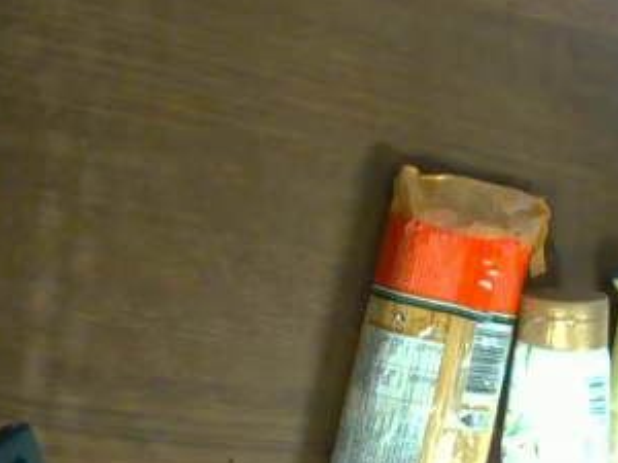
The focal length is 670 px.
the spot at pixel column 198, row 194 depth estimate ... 36.0 cm.
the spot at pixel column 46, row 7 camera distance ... 34.8 cm.
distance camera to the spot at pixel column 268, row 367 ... 36.6 cm.
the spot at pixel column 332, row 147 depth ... 36.9 cm.
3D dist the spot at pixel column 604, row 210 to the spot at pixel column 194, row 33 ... 25.8 cm.
